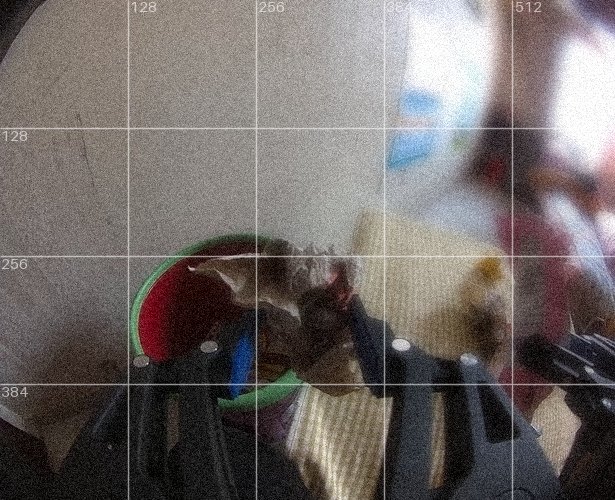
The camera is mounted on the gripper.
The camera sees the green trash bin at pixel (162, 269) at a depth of 29.0 centimetres.
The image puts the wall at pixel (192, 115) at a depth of 30.0 centimetres.
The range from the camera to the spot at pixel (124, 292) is 36.6 centimetres.
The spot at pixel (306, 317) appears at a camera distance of 10.7 centimetres.
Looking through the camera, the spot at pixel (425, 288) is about 31.9 centimetres away.
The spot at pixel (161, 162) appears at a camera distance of 30.8 centimetres.
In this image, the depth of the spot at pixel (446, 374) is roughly 6.1 centimetres.
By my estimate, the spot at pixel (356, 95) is 49.0 centimetres from the camera.
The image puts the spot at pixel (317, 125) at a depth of 47.5 centimetres.
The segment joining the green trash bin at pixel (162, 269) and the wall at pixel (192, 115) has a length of 23.7 centimetres.
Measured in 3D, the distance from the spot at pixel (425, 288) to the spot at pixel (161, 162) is 45.1 centimetres.
